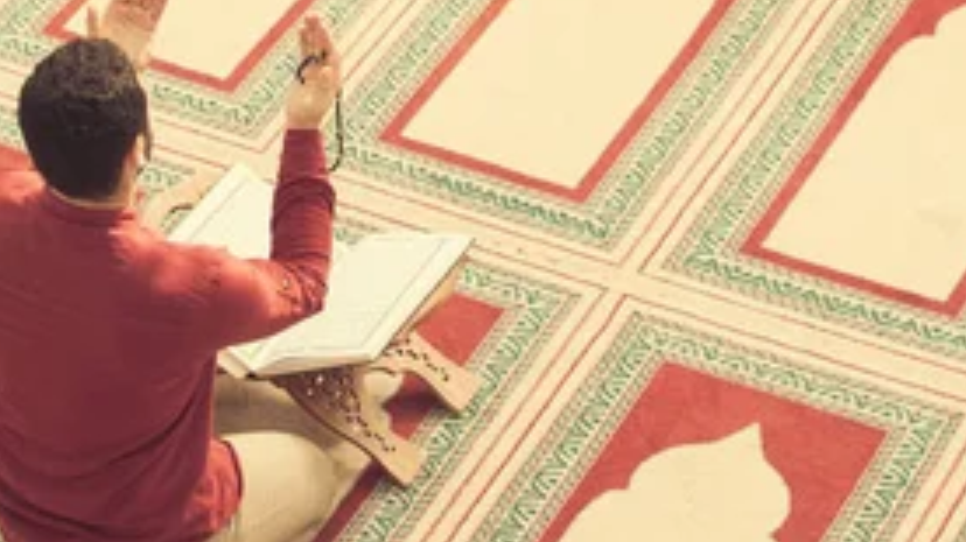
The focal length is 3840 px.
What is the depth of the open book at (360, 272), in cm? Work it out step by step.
Endpoints: (171, 238), (470, 240)
Actual span ≈ 37.7 cm
Apparent span = √((470 − 171)² + (240 − 238)²) = 299 px
Distance = focal length × actual span / apparent span = 3840 × 37.7 / 299 = 484.2 cm
